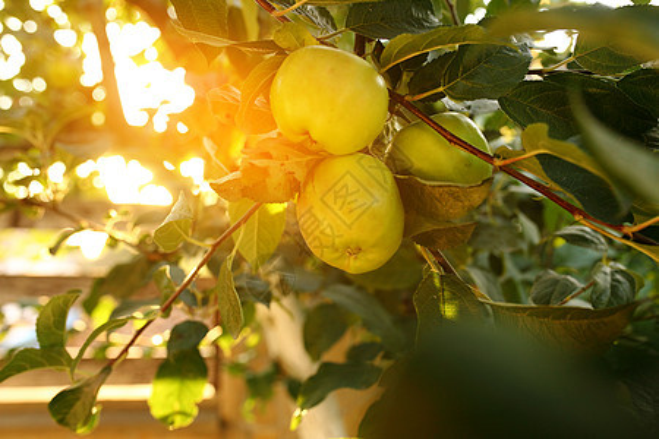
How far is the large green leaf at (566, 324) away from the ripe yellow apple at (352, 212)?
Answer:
Around 5.1 inches.
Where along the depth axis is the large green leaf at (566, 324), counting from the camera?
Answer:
13.4 inches, roughly.
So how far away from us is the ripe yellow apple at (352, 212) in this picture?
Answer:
14.3 inches from the camera.
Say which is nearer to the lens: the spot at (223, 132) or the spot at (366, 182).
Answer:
Closer: the spot at (366, 182)
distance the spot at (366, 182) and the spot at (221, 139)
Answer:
About 6.4 inches.
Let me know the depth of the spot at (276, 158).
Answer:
About 14.9 inches from the camera.
